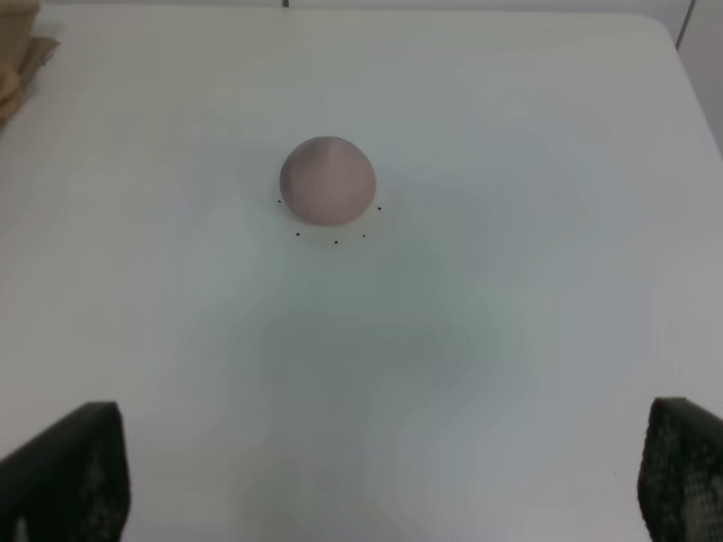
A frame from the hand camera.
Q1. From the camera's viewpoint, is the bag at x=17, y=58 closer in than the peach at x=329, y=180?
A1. No.

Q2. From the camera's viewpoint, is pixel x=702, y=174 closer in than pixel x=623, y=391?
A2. No.

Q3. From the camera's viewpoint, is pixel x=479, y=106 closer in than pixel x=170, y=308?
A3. No.

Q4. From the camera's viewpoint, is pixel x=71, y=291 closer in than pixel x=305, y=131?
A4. Yes.

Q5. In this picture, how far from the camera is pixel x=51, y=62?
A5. 627 millimetres.

